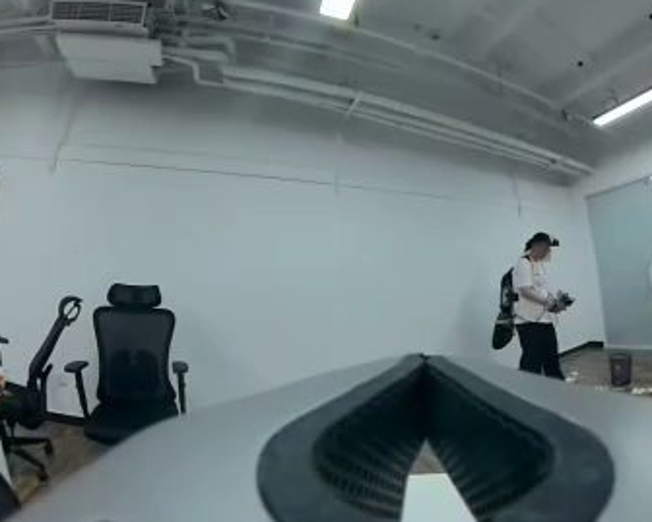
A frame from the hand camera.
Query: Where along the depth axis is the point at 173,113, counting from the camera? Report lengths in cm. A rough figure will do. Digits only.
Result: 250
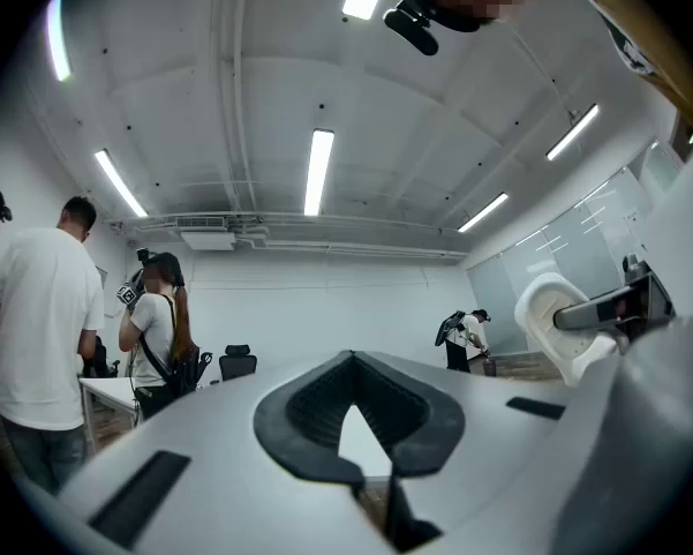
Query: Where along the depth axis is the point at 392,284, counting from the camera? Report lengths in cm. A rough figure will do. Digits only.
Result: 377
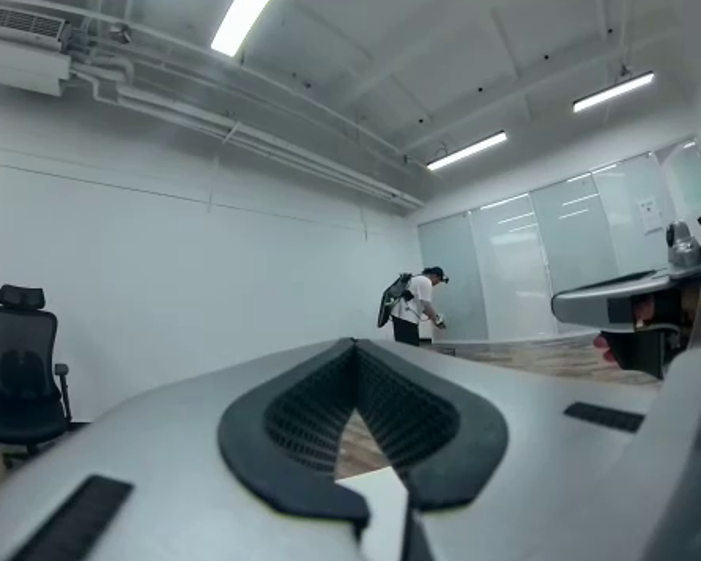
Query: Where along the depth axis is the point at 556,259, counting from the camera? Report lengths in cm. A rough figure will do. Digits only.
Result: 304
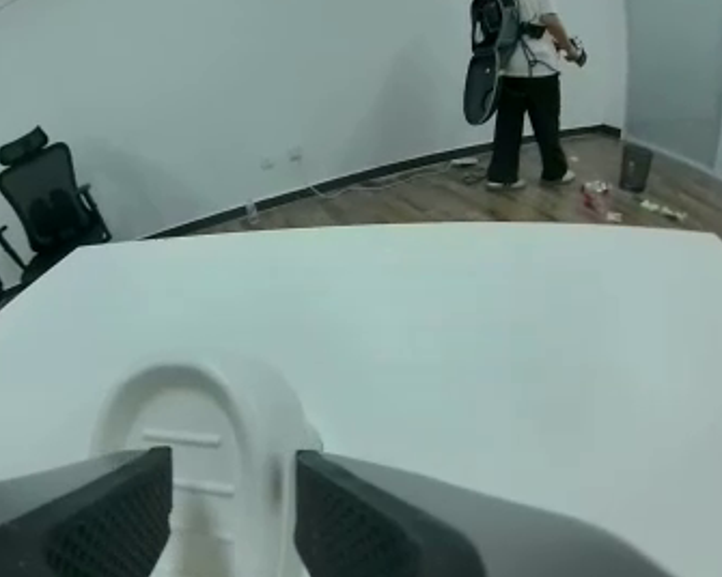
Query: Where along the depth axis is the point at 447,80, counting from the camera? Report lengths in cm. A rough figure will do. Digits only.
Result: 248
